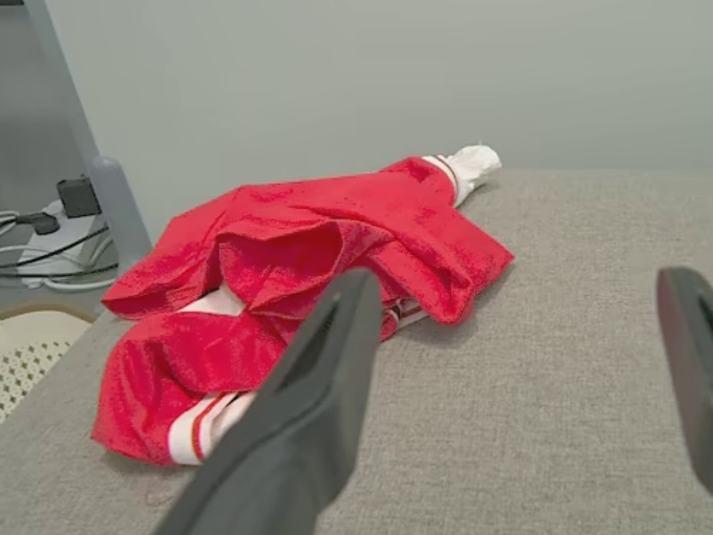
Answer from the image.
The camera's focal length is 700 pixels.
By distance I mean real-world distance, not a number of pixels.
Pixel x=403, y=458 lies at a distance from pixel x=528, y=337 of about 9.0 cm.
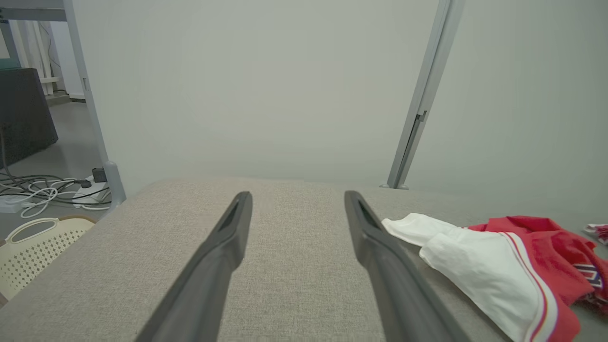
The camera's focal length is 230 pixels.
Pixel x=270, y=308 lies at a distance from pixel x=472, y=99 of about 82.7 cm.
